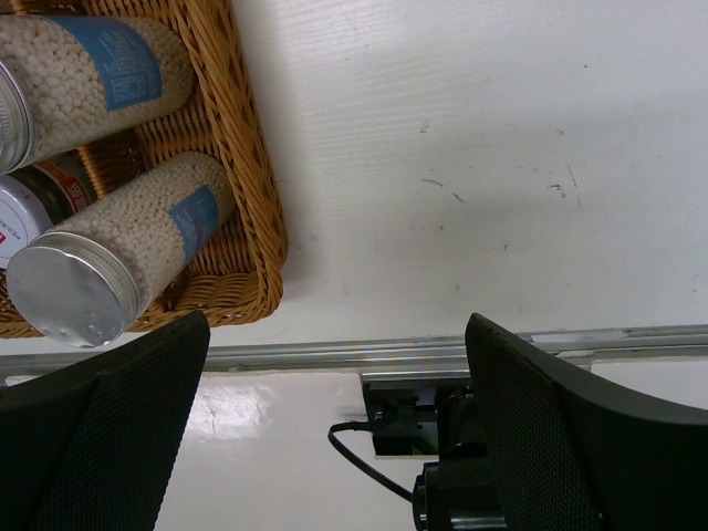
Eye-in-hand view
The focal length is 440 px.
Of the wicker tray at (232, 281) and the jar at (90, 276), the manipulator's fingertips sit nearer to the jar.
